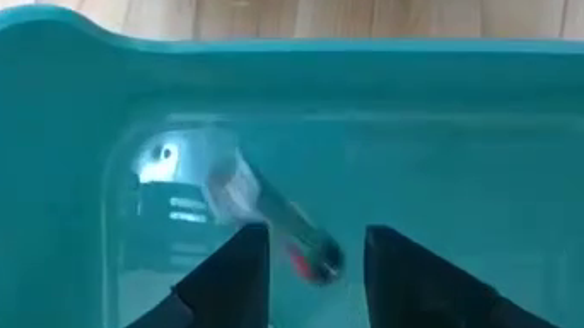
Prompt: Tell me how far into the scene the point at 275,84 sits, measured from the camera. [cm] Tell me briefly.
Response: The range from the camera to the point at 275,84 is 16.1 cm.

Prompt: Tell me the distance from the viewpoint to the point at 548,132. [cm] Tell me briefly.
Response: Relative to the camera, the point at 548,132 sits at a depth of 17.8 cm.

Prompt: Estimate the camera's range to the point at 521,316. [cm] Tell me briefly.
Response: From where the picture was taken, the point at 521,316 is about 7.0 cm away.

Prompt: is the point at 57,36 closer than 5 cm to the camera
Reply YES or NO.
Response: NO

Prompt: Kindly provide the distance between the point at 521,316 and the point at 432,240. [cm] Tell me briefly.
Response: The distance of the point at 521,316 from the point at 432,240 is about 11.0 cm.

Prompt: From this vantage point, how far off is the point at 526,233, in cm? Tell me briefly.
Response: The camera is separated from the point at 526,233 by 17.9 cm.

